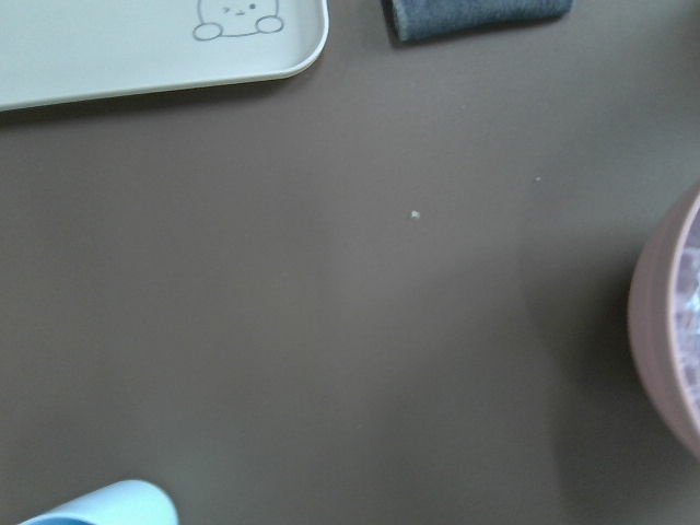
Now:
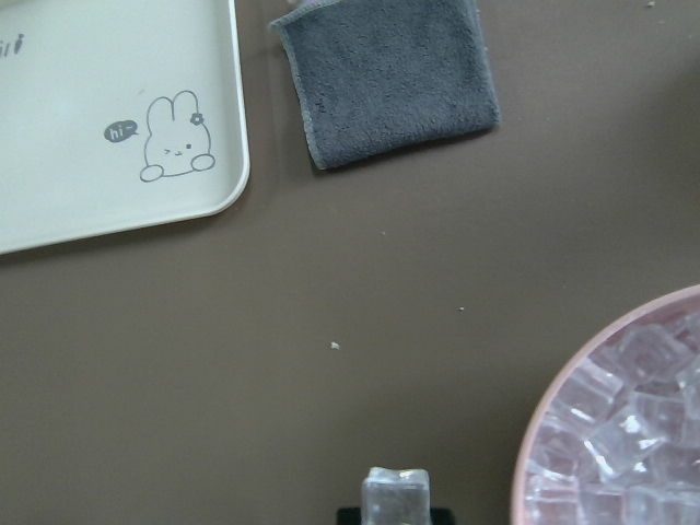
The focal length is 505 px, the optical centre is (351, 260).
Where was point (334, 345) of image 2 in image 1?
[414, 214]
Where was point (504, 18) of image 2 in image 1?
out of view
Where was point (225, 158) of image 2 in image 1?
[296, 21]
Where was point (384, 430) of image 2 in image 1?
[467, 292]
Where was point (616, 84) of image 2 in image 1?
out of view
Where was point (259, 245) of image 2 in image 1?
[335, 113]
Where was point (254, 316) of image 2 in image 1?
[330, 185]
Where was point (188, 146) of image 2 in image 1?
[252, 5]
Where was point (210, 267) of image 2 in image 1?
[280, 134]
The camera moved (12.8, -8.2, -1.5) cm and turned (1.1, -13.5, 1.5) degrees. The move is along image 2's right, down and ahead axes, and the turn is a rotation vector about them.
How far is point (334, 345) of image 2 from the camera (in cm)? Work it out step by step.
Same point in image 1: (414, 214)
Lens distortion: small
Without the rotation = (414, 214) rotated by (-1.1, 13.5, -1.5) degrees = (539, 218)
Parallax in x = 539 - 334 = 205 px
Pixels from centre = 539 - 351 = 188 px
Depth = (focal length × move right - pixels from centre × move ahead) / parallax = (505 × 12.8 - 188 × (-1.5)) / 205 = (6464 - (-282)) / 205 = 6746 / 205 = 32.9 cm
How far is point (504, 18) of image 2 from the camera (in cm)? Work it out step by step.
Same point in image 1: out of view, so can't triangulate
Estimated depth ≈ 32.5 cm
